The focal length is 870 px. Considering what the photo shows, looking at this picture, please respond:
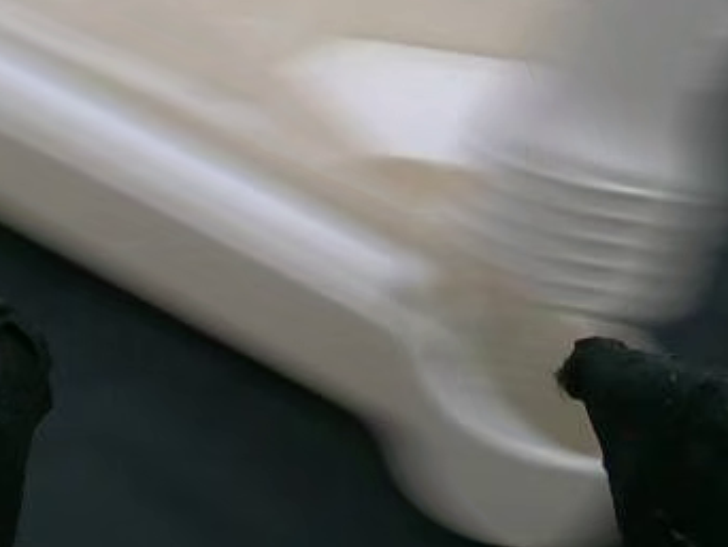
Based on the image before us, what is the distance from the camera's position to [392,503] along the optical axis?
19.2 centimetres

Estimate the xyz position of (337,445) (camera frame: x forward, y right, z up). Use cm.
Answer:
(20.1, -0.6, -4.0)

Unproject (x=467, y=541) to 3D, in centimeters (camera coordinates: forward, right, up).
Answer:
(18.9, 2.2, -5.7)

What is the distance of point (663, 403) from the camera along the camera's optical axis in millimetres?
88

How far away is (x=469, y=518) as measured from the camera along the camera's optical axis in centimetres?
19.6

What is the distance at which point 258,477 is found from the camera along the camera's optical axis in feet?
0.63

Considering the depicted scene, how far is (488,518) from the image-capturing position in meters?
0.20

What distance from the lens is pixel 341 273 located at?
210mm

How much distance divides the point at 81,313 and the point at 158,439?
0.142 feet

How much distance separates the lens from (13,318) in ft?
0.30

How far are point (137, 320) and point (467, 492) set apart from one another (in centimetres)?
9.1

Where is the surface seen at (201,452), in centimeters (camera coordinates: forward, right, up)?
(19.3, -3.7, -4.0)

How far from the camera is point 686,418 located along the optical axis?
0.09 m

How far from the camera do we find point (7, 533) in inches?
3.19
